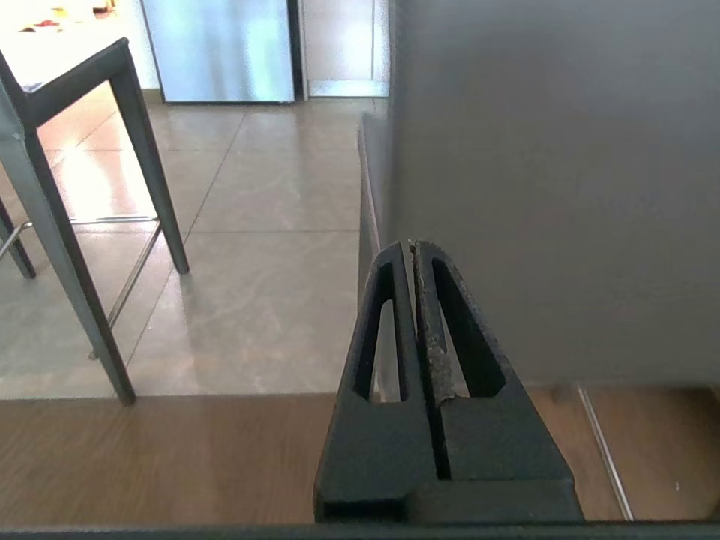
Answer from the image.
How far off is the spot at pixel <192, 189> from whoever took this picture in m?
The spot at pixel <192, 189> sits about 1.69 m away.
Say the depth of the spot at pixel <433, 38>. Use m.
Around 0.19 m.
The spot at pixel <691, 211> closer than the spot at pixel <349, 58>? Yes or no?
Yes
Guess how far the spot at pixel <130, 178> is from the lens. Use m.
Close to 1.75 m.
